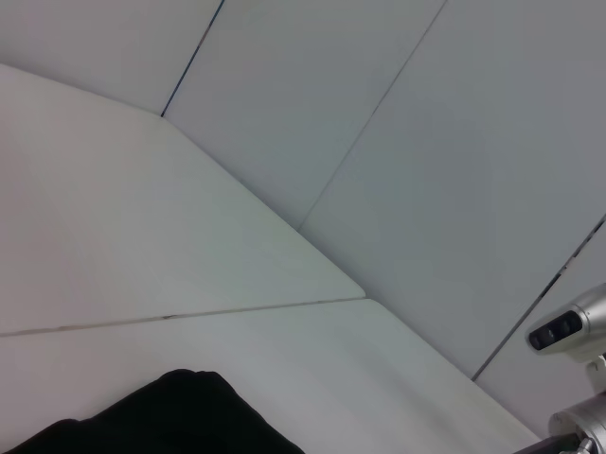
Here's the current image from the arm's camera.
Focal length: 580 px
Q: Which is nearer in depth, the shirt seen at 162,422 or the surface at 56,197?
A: the shirt seen at 162,422
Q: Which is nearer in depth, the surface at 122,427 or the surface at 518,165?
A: the surface at 122,427
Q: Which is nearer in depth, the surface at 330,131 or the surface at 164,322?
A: the surface at 164,322
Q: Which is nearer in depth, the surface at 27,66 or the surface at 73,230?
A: the surface at 73,230
